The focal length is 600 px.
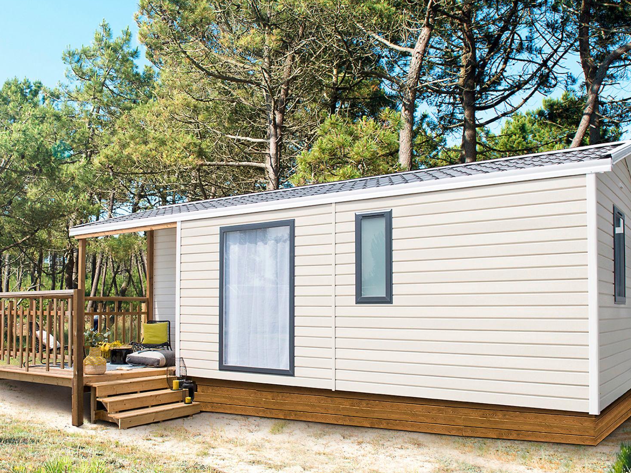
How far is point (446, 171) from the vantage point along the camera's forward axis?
20.7ft

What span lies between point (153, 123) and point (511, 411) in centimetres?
1203

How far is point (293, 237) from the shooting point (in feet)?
22.5

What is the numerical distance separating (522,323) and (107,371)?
496 cm

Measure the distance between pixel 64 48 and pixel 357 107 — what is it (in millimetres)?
11504

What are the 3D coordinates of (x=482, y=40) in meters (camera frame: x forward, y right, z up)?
(13.90, 3.87, 4.55)

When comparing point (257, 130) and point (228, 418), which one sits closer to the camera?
point (228, 418)

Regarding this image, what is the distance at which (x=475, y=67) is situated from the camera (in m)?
13.8

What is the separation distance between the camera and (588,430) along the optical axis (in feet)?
16.5

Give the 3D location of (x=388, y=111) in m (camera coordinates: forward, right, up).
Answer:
(12.22, 1.49, 2.56)

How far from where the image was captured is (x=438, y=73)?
14561 millimetres

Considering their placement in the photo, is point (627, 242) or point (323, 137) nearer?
point (627, 242)

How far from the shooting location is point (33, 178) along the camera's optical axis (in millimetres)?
15127

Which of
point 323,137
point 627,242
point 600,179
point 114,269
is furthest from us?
point 114,269

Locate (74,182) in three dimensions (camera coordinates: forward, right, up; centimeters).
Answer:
(1565, -630, 142)

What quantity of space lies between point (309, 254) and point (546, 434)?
9.65 ft

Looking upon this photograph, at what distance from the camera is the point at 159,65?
1801cm

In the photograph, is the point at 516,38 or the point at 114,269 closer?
the point at 516,38

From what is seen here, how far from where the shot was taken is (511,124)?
651 inches

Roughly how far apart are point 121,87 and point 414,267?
17.1m

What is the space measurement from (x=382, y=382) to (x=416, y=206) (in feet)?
5.89

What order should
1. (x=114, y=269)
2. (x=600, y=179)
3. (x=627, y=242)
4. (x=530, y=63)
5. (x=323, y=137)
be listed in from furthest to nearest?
(x=114, y=269) > (x=530, y=63) > (x=323, y=137) > (x=627, y=242) > (x=600, y=179)

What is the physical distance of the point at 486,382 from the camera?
549 cm
